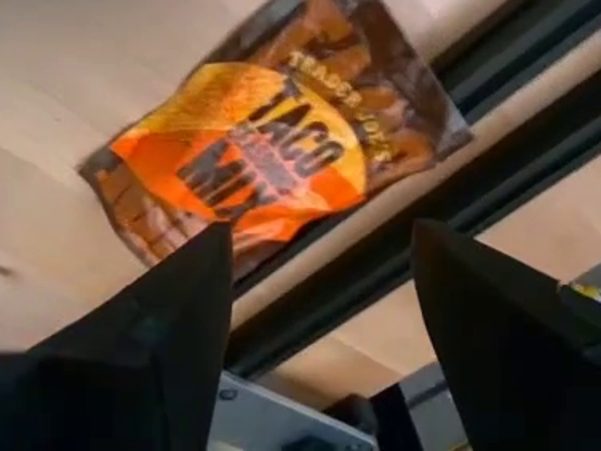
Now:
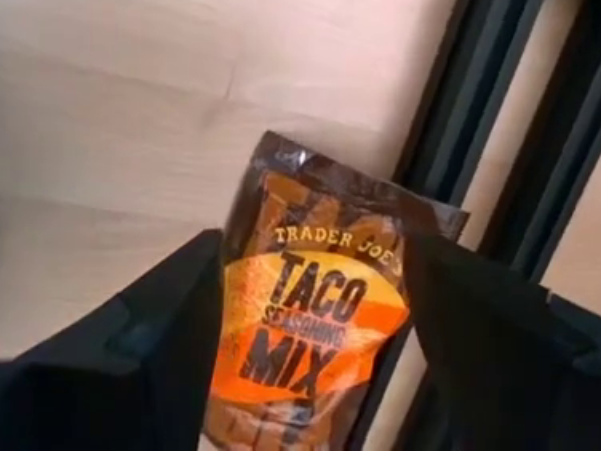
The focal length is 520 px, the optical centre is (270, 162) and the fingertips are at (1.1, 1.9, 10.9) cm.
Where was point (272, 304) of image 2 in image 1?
[247, 122]
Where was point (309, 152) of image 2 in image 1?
out of view
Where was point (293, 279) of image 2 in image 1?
[280, 108]
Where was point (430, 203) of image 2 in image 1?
[450, 109]
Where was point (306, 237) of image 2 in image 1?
[317, 75]
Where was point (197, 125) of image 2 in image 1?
out of view
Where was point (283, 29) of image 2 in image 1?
out of view
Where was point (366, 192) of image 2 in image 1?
[401, 65]
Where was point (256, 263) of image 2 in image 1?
[255, 72]
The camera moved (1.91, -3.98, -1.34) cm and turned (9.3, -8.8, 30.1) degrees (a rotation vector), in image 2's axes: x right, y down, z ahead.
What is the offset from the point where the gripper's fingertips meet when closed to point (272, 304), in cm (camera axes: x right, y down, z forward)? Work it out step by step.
Same point in image 1: (247, 122)
Lens distortion: small
With the camera's turn undone = (247, 122) rotated by (-9.3, 8.8, -30.1) degrees = (328, 199)
Parallax in y = 199 - 304 = -105 px
Pixels from centre = 199 - 162 = 37 px
Depth = (focal length · move down - pixels from centre · move ahead) / parallax = (520 · (-3.98) - 37 · (-1.34)) / (-105) = (-2069.6 - (-49.58)) / (-105) = -2020.02 / (-105) = 19.2 cm
Right of the camera = (x - centre x) · depth / focal length = (272 - 270) · 19.2 / 520 = 0.1 cm
Down from the camera = (y - centre y) · depth / focal length = (304 - 162) · 19.2 / 520 = 5.2 cm
Offset = (right, down, depth) - fingertips = (0.1, 5.2, 19.2) - (1.1, 1.9, 10.9) = (-1.0, 3.3, 8.3) cm
Would closing now pinch that exact spot? no
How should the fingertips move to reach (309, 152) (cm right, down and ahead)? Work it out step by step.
Same point in image 1: out of view, so can't triangulate
Estimated depth ≈ 18.3 cm
Right of the camera = (x - centre x) · depth / focal length = (309 - 270) · 18.3 / 520 = 1.4 cm
Down from the camera = (y - centre y) · depth / focal length = (152 - 162) · 18.3 / 520 = -0.4 cm
Offset = (right, down, depth) - fingertips = (1.4, -0.4, 18.3) - (1.1, 1.9, 10.9) = (0.3, -2.3, 7.4) cm
Would closing now pinch that exact spot? no
